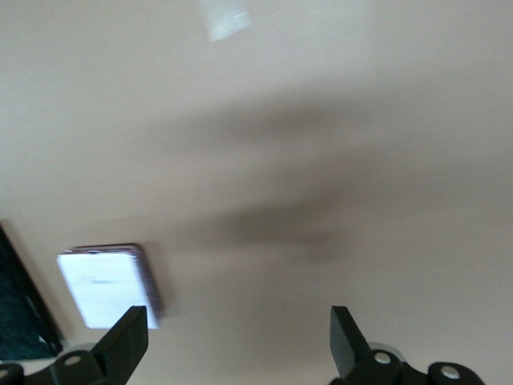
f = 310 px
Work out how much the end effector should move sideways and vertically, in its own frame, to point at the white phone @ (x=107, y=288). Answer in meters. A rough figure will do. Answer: Left by 0.13 meters, down by 0.03 meters.
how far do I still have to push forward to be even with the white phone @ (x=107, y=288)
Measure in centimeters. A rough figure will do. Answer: Approximately 11 centimeters.
